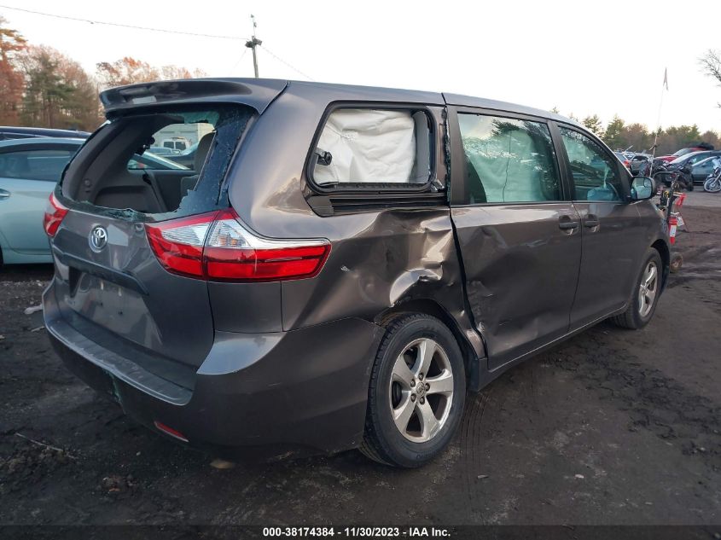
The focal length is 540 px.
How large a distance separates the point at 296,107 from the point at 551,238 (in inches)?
73.3

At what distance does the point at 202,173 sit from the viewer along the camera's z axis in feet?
7.18

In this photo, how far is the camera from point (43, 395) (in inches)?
134

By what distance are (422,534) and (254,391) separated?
3.11 feet

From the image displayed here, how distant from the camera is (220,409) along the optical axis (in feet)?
6.62

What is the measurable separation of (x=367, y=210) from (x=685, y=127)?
78.4m

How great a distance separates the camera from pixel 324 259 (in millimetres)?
2131

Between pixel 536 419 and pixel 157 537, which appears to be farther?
pixel 536 419

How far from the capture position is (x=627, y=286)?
4.34m

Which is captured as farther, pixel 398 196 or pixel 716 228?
pixel 716 228

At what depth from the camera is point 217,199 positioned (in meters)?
2.06

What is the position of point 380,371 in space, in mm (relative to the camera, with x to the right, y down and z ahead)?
(89, 441, 2365)

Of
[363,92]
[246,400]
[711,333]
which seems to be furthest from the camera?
[711,333]

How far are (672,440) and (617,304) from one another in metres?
1.47

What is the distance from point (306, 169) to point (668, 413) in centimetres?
268

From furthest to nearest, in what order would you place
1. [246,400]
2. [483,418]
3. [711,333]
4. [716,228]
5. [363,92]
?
[716,228] → [711,333] → [483,418] → [363,92] → [246,400]

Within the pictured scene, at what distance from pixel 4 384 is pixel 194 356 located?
7.31 feet

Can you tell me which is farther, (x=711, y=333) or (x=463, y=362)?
(x=711, y=333)

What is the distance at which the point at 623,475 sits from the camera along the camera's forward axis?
8.75ft

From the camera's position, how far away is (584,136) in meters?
4.00

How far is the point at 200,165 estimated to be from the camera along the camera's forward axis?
107 inches

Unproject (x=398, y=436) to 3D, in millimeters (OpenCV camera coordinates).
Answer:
(172, 764, 2500)

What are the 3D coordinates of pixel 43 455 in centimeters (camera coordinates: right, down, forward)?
(-158, 93, 272)
